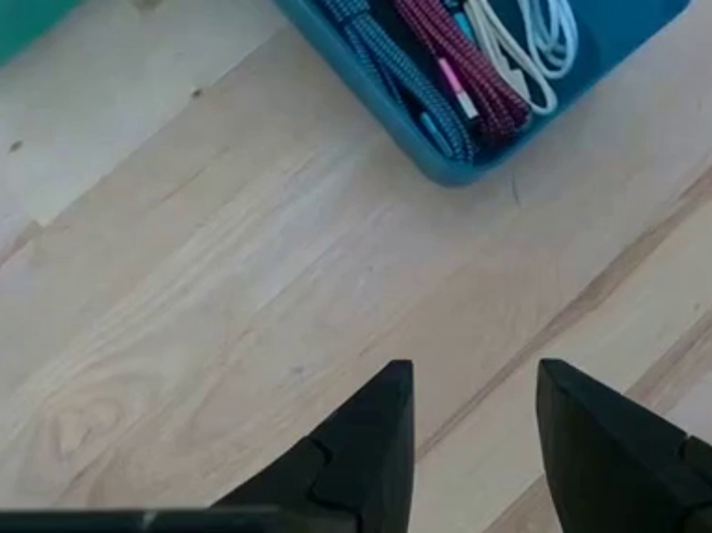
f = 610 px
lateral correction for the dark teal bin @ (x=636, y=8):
85 millimeters right.
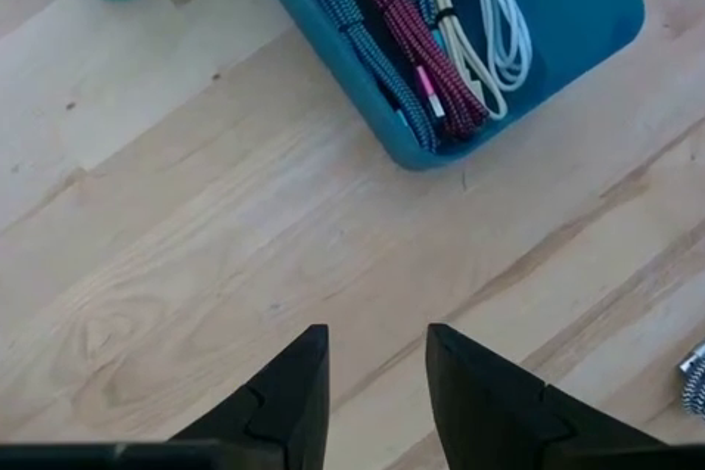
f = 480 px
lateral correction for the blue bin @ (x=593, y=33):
122 millimeters right.
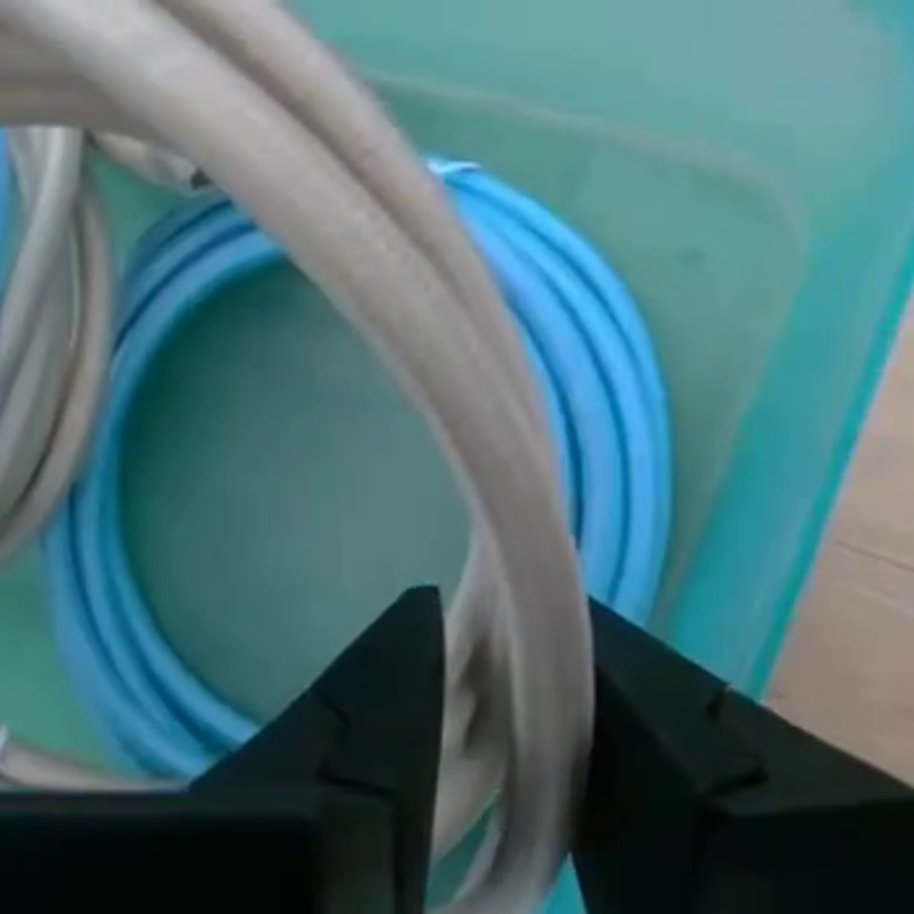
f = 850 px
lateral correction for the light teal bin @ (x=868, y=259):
65 millimeters right.
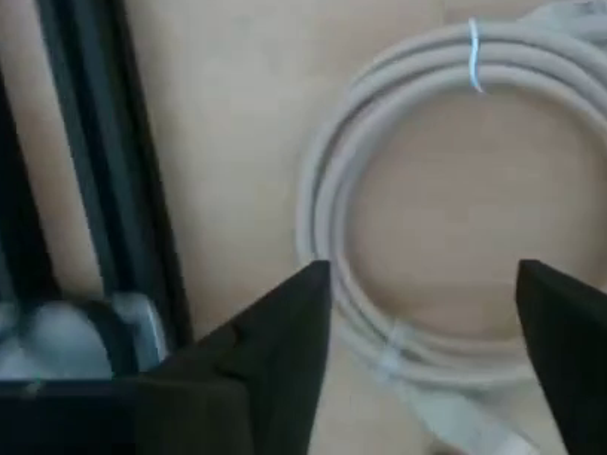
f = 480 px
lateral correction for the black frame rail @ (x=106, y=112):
104 millimeters left.
